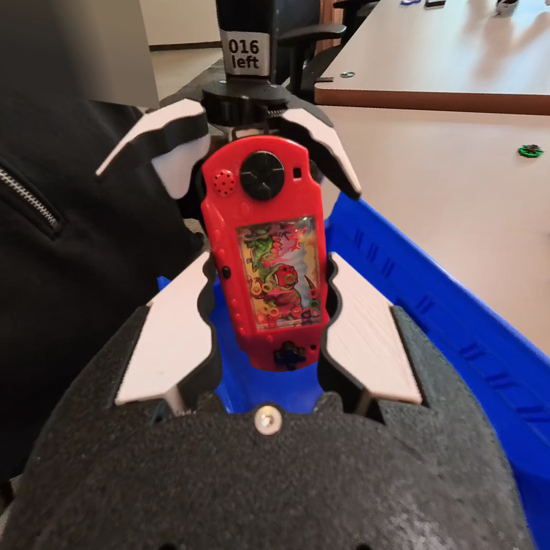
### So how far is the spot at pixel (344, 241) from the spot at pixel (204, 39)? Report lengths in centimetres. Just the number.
467.2

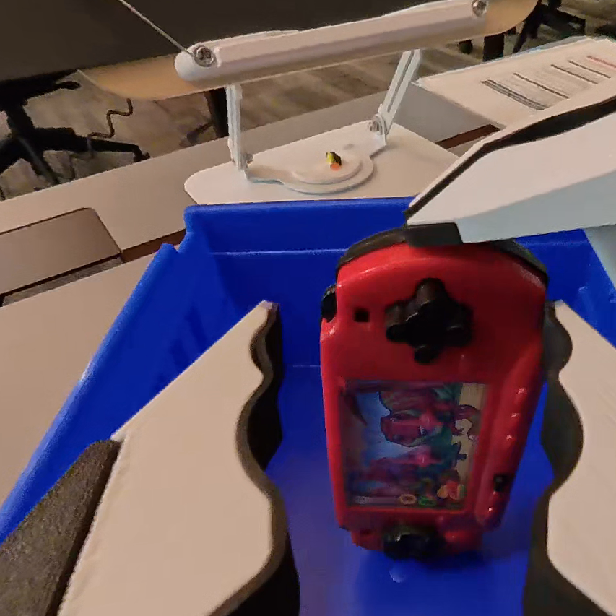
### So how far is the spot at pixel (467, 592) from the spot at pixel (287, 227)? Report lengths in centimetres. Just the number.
19.3

